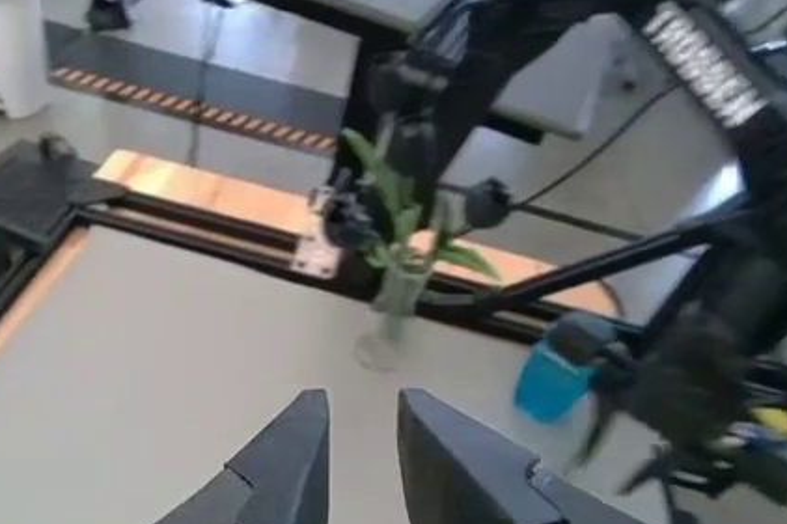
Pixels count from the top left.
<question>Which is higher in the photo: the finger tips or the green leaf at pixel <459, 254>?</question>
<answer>The green leaf at pixel <459, 254></answer>
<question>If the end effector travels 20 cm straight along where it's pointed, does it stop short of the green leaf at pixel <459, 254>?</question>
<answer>Yes</answer>
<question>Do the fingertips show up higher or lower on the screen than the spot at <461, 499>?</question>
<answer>Higher</answer>
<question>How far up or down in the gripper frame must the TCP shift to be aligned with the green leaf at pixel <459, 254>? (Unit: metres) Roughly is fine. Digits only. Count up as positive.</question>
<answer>-0.06</answer>
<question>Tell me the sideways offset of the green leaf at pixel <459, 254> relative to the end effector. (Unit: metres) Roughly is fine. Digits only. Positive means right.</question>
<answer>0.11</answer>
